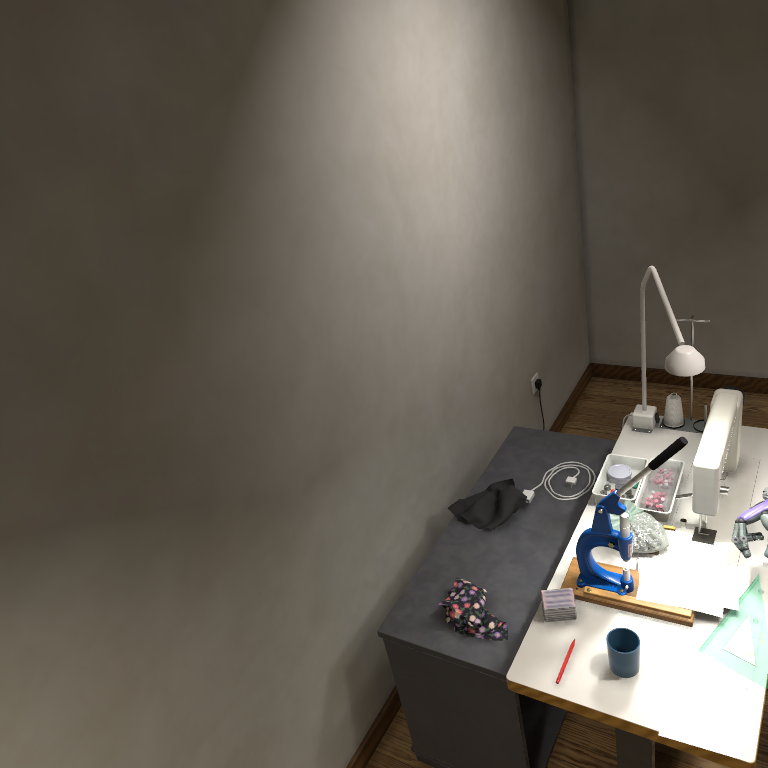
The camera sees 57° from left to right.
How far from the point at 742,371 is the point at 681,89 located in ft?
4.894

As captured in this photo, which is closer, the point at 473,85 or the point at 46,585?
the point at 46,585

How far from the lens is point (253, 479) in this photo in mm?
1782

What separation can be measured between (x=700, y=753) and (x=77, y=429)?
143.5 cm

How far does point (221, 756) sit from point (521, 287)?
2.203 m

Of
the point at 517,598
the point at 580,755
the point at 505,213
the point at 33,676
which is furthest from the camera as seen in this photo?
the point at 505,213

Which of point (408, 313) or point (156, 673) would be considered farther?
point (408, 313)

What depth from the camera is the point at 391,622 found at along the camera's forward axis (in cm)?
210.3

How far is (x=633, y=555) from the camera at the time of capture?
6.450 ft

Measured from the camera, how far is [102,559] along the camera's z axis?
142.2 cm

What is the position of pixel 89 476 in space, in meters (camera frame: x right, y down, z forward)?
(-0.572, 0.180, 1.376)

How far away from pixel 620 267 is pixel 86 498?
10.431 feet

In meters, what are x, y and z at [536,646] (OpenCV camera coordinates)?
(0.381, 0.656, 1.771)

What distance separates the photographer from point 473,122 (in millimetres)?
2605

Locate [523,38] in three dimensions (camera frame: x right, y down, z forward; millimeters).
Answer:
(572, -1418, 2907)

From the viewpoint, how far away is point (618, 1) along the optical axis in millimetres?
3183

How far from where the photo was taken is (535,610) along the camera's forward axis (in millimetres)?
2038

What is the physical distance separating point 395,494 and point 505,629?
59.7 cm

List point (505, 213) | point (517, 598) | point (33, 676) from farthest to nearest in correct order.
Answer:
1. point (505, 213)
2. point (517, 598)
3. point (33, 676)

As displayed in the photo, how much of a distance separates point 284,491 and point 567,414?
238.2cm

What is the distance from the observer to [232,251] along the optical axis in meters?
1.638

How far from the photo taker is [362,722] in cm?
237.2

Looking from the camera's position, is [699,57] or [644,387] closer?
[644,387]
